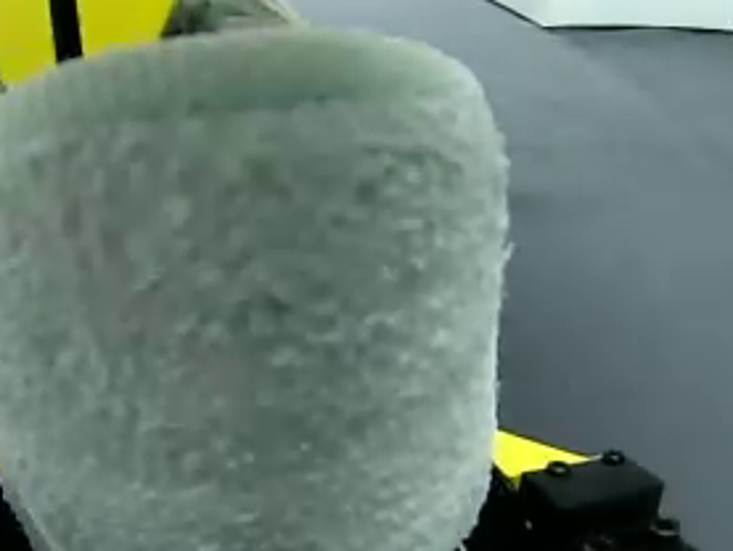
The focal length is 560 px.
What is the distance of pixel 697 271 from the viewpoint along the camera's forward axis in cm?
19.3

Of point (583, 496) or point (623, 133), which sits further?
point (623, 133)

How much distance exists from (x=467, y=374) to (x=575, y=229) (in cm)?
16.6

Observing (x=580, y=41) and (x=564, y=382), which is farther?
(x=580, y=41)

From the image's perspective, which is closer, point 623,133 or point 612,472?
point 612,472

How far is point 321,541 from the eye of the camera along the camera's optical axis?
5.8 centimetres

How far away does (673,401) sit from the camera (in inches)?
5.87

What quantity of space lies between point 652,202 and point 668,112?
11.6 centimetres

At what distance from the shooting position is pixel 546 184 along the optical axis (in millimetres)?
233

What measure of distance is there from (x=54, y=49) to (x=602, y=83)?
336 mm

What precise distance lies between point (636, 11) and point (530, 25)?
0.119 meters

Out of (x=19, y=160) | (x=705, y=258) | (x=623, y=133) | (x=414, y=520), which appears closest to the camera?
(x=19, y=160)

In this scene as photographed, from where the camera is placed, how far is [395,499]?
61mm

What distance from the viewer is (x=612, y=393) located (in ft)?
0.499

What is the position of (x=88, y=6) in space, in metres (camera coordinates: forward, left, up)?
(0.068, 0.040, 0.040)

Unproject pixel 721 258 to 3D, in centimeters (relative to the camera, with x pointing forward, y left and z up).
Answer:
(19.9, -15.0, 0.4)

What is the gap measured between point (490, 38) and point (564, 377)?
296 millimetres

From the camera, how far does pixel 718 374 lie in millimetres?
156

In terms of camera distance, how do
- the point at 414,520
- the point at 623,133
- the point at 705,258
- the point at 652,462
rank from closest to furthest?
the point at 414,520
the point at 652,462
the point at 705,258
the point at 623,133

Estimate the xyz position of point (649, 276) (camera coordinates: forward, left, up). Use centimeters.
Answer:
(19.0, -10.7, -0.2)

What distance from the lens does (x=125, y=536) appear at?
0.174 ft

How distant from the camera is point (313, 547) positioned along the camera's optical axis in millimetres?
57

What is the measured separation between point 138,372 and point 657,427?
0.485ft
